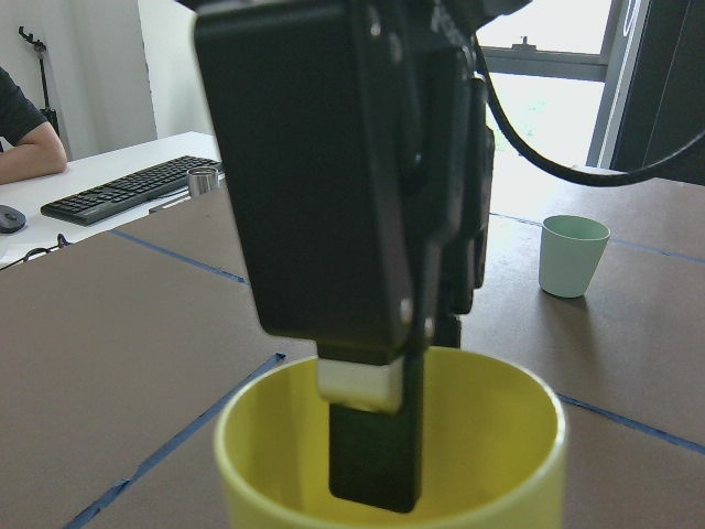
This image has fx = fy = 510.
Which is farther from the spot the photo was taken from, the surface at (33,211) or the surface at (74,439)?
The surface at (33,211).
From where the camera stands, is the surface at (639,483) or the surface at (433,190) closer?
The surface at (433,190).
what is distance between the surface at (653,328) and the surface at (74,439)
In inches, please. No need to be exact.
23 inches.
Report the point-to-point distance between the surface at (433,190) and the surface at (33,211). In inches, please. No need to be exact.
45 inches.
